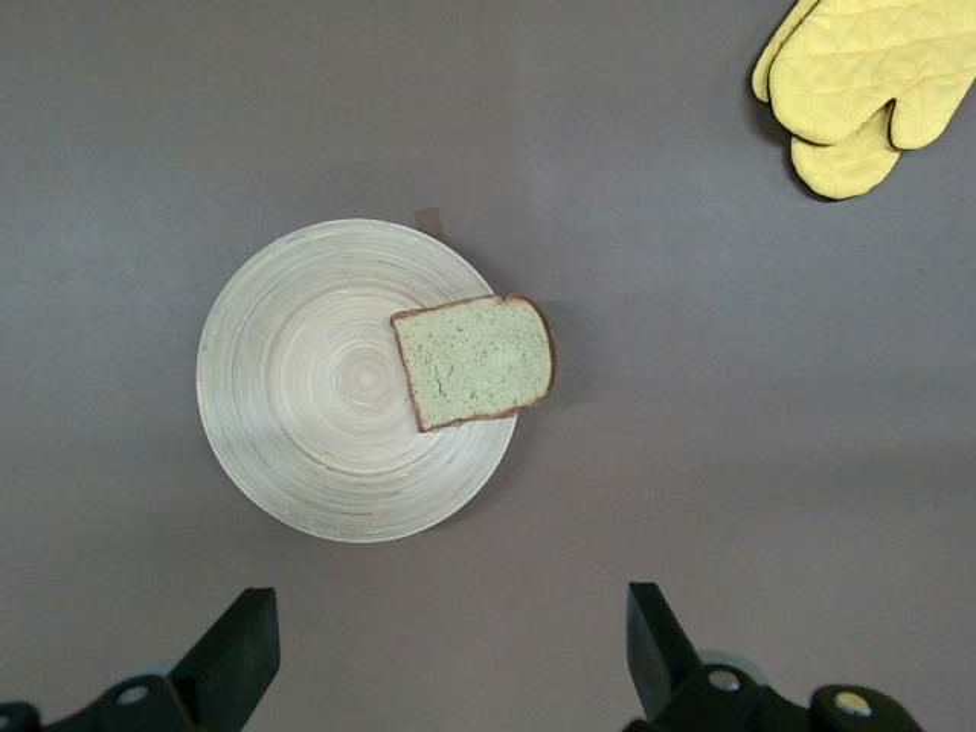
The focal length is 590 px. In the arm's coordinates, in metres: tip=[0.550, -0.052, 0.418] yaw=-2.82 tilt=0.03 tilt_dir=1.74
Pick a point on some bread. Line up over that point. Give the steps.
Bread: at (476, 360)
Where the gripper would land: (483, 395)
Offset right in the image ≈ -0.005 m
Offset up in the image ≈ 0.031 m
Image right, in the arm's axes = (cos(yaw), sin(yaw)) = (cos(-2.82), sin(-2.82)) = (-0.949, -0.316)
Image up, in the arm's axes = (-sin(yaw), cos(yaw)) = (0.316, -0.949)
Move = offset right × image right + offset up × image up = -0.005 × (-0.949, -0.316) + 0.031 × (0.316, -0.949) = (0.015, -0.028) m
Goal = tip + move = (0.550, -0.052) + (0.015, -0.028) = (0.565, -0.080) m
Length of the move = √(0.015² + (-0.028)²) = 0.032 m
Lined up before the move (within 0.02 m)? 0.032 ≥ 0.02, so no
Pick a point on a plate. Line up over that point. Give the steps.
Plate: at (298, 412)
Where the gripper would land: (483, 395)
Offset right in the image ≈ -0.181 m
Offset up in the image ≈ -0.019 m
Image right, in the arm's axes = (cos(yaw), sin(yaw)) = (cos(-2.82), sin(-2.82)) = (-0.949, -0.316)
Image up, in the arm's axes = (-sin(yaw), cos(yaw)) = (0.316, -0.949)
Move = offset right × image right + offset up × image up = -0.181 × (-0.949, -0.316) + (-0.019) × (0.316, -0.949) = (0.166, 0.075) m
Goal = tip + move = (0.550, -0.052) + (0.166, 0.075) = (0.716, 0.023) m
Length of the move = √(0.166² + 0.075²) = 0.182 m
Lined up before the move (within 0.02 m)? 0.182 ≥ 0.02, so no
